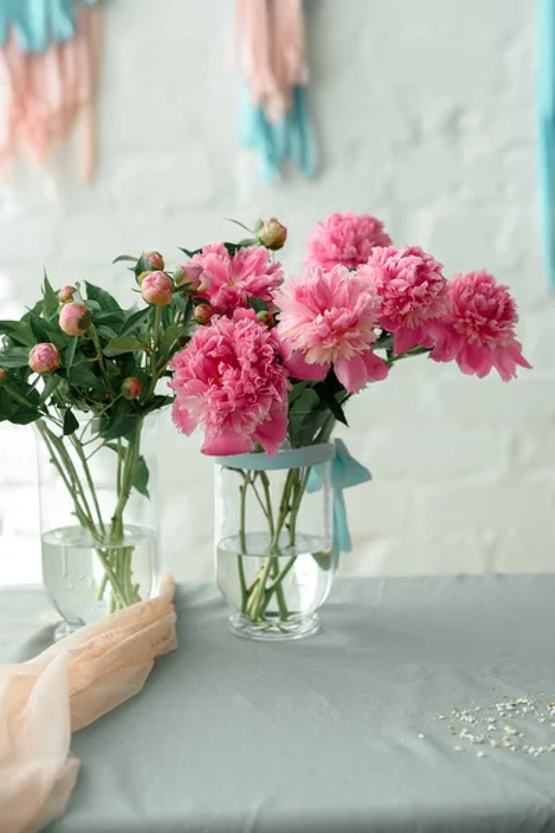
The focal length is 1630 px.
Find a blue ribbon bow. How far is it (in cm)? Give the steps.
Pixel: (339, 483)
Edge pixels: (336, 565), (342, 440)
Span in the image = sqrt((342 - 336)**2 + (565 - 440)**2) = 125 px
Actual span ~ 13.8 cm
Depth = focal length * actual span / span in the image = 1630 * 13.8 / 125 = 180.0 cm
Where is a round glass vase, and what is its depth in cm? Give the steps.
Pixel: (96, 521)
Edge pixels: (96, 424), (96, 621)
Span in the image = 621 - 424 = 197 px
Actual span ~ 20.6 cm
Depth = focal length * actual span / span in the image = 1630 * 20.6 / 197 = 170.4 cm
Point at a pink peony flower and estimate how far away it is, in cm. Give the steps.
Pixel: (232, 386)
Edge pixels: (225, 317), (239, 453)
Span in the image = sqrt((239 - 225)**2 + (453 - 317)**2) = 137 px
Actual span ~ 12.7 cm
Depth = focal length * actual span / span in the image = 1630 * 12.7 / 137 = 151.1 cm
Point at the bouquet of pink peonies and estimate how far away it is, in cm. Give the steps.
Pixel: (307, 383)
Edge pixels: (232, 625), (382, 225)
Span in the image = sqrt((382 - 232)**2 + (625 - 225)**2) = 427 px
Actual span ~ 42.1 cm
Depth = focal length * actual span / span in the image = 1630 * 42.1 / 427 = 160.7 cm
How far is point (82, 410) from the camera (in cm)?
164.2
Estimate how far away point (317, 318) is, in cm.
152.0
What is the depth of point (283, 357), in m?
1.55
